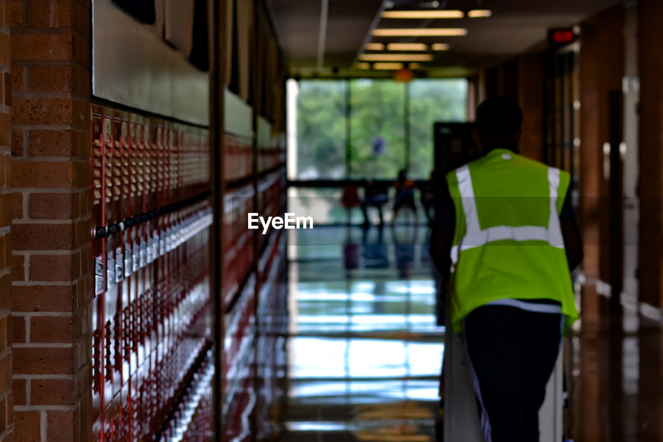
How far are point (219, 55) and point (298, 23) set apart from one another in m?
7.15

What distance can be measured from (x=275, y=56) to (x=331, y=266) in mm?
3775

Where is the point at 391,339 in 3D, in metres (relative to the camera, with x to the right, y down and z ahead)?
(0.43, 0.85, 6.18)

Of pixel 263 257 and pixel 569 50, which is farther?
pixel 569 50

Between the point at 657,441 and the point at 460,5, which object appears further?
the point at 460,5

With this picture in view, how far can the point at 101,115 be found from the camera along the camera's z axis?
2.08 m

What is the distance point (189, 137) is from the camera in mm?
3564

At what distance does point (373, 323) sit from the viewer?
6809 mm

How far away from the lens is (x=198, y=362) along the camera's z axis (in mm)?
3750

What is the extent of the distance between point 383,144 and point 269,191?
9557 mm

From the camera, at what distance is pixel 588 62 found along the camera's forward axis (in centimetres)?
1042

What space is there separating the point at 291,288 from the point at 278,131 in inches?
236

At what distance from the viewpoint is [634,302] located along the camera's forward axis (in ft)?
26.6

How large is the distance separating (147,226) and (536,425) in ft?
4.33

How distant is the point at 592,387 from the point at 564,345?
30.1 inches

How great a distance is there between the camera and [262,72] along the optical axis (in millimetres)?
9336

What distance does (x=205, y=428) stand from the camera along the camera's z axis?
373 centimetres

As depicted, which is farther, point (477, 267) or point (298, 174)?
point (298, 174)

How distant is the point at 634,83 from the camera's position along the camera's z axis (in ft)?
28.3

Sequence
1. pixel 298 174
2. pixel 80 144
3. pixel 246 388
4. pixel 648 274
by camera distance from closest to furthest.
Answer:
pixel 80 144, pixel 246 388, pixel 648 274, pixel 298 174

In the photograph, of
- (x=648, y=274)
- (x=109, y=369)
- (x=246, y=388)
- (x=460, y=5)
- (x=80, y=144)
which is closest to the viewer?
(x=80, y=144)

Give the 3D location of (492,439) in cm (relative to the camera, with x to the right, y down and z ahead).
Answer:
(47, 64, 252)

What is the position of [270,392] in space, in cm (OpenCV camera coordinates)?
(-33, 94, 471)
